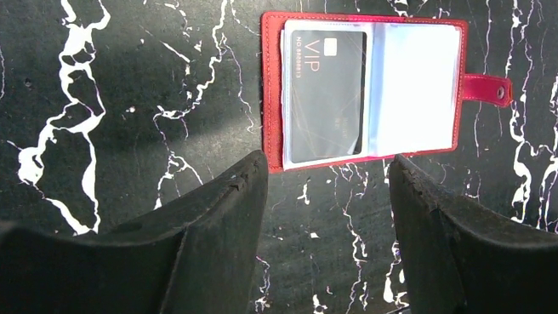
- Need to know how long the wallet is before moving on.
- 17.5 centimetres.
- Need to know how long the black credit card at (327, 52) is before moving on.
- 8.5 centimetres.
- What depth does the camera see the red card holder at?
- 28.4 centimetres.
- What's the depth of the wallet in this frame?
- 25.3 centimetres.
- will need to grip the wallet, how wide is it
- 10.1 centimetres.
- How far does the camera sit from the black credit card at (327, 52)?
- 23.6 centimetres.
